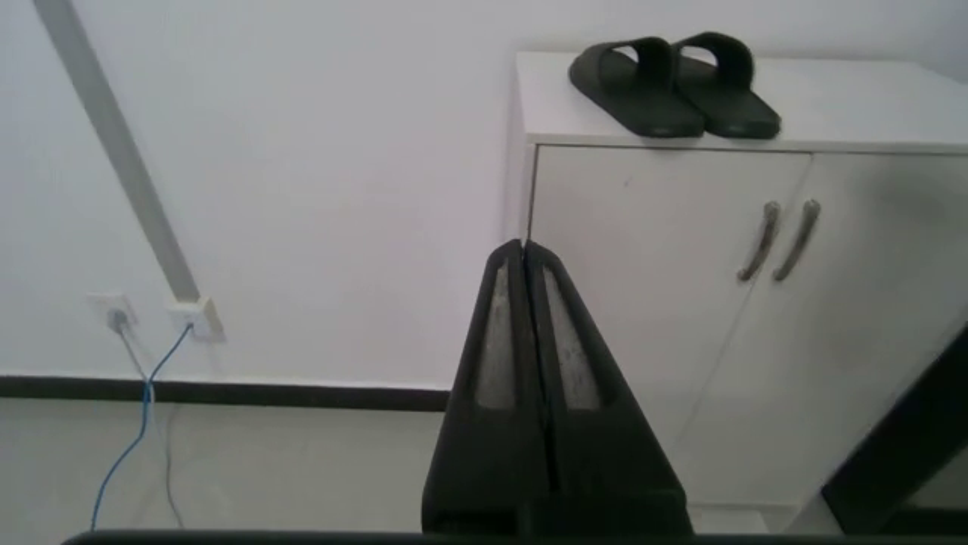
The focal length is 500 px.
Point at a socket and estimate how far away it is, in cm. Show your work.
Position in the image: (197, 312)
Opposite edges: (175, 325), (217, 317)
Apparent span = √((217 − 175)² + (325 − 317)²) = 43 px
Physical span ≈ 6.5 cm
Distance from the camera = focal length × physical span ÷ apparent span = 500 × 6.5 ÷ 43 = 75.6 cm
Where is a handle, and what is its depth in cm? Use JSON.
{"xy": [811, 206], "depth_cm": 39.1}
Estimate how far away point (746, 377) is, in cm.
52.6
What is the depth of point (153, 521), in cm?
74.1
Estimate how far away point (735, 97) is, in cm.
39.5
